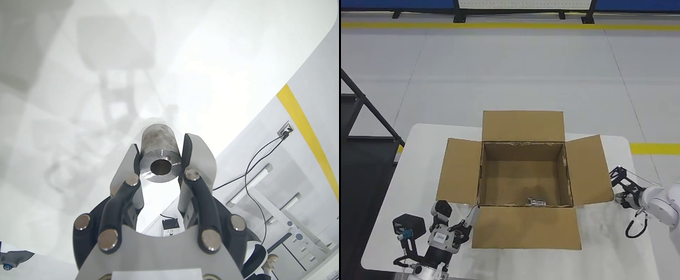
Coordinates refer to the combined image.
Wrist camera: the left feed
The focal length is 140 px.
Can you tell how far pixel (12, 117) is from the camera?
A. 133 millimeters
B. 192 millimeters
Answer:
A
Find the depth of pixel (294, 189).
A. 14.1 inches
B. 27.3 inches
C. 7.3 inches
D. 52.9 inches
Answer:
D
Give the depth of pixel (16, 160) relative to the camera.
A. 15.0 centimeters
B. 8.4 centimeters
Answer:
A
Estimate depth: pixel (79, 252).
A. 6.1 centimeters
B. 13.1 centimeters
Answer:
A
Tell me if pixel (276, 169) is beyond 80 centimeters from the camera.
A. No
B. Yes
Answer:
B
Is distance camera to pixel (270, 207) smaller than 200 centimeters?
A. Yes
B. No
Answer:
A
